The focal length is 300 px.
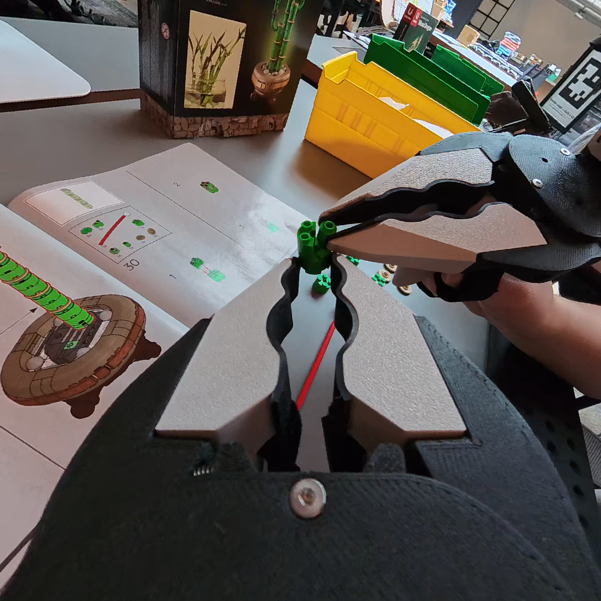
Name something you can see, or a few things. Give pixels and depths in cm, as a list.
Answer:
- red axle (315,363): 23.7 cm
- green bin (425,80): 60.7 cm
- open instruction booklet (151,237): 24.9 cm
- yellow bin (366,120): 41.2 cm

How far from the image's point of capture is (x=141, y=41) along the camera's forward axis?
0.990ft

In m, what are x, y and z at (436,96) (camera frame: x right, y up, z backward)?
(0.291, 0.439, -0.612)

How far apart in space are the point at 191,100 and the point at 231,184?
0.096 meters

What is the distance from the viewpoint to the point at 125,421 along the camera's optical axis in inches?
2.75

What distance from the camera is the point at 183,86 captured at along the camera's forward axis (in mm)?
306

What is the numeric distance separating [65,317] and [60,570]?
0.172 metres

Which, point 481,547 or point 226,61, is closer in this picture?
point 481,547

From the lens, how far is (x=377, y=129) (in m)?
0.416

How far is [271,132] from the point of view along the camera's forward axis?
1.454ft

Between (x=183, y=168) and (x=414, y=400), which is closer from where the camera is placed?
(x=414, y=400)

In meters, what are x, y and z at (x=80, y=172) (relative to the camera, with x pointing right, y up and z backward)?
(-0.188, 0.110, -0.266)

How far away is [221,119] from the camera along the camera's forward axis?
365 millimetres

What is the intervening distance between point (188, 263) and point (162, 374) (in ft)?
0.603

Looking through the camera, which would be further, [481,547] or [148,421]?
[148,421]

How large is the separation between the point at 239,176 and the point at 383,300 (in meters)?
0.302

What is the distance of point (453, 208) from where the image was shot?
159 mm

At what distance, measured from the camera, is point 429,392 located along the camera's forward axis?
71mm
